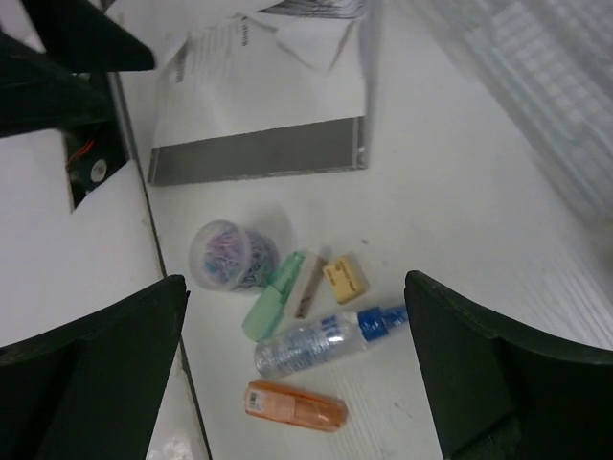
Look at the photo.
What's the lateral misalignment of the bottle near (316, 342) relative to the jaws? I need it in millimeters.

About 11 millimeters right, I think.

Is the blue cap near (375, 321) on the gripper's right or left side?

That's right.

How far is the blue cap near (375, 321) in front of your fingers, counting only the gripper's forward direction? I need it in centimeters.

About 4.3 centimeters along the axis.

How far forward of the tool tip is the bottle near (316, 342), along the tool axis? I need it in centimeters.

Roughly 3.7 centimeters ahead of the tips.

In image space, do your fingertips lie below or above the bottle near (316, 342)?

The fingertips appear above the bottle near (316, 342) in the image.

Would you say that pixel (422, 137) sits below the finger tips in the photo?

No.

